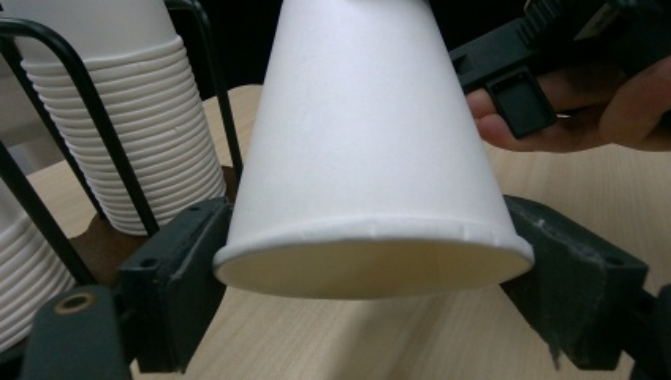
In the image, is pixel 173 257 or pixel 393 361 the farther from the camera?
pixel 393 361

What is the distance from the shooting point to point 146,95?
0.166 m

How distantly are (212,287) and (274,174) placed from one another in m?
0.035

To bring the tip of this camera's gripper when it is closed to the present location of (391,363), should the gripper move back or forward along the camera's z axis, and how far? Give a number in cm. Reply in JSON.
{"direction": "forward", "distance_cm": 2.6}

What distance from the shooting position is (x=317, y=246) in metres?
0.059

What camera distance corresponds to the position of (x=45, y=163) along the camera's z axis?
4.841 ft

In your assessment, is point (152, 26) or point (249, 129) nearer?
point (152, 26)

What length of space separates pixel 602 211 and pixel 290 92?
22.4 cm

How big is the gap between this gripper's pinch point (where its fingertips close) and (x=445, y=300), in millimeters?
80

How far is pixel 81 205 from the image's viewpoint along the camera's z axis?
0.256 meters

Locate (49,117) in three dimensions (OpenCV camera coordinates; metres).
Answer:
(-0.152, -0.038, 0.181)

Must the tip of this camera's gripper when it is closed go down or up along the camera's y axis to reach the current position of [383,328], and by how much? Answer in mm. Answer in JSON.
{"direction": "down", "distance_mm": 54}

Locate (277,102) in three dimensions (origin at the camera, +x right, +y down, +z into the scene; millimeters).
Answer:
(-13, -20, 79)

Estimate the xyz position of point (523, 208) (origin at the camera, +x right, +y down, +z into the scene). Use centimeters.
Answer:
(4.6, 0.4, 8.4)

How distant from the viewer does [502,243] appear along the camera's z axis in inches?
2.40

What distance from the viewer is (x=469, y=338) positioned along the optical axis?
0.481 feet

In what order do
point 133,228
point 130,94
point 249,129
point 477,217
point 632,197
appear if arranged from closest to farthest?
point 477,217
point 130,94
point 133,228
point 632,197
point 249,129

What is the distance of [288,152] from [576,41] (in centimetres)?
13.4

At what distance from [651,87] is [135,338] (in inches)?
6.41

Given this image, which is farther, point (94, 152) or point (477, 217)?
point (94, 152)

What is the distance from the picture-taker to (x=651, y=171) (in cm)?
24.4

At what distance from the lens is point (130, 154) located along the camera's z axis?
172 millimetres

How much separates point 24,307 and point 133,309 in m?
0.127

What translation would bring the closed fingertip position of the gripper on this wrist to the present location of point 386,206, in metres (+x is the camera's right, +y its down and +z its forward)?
(-0.001, -0.005, -0.056)

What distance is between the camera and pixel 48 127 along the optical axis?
18.4cm

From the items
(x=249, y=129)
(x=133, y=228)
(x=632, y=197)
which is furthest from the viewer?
(x=249, y=129)

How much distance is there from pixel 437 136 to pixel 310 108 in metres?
0.026
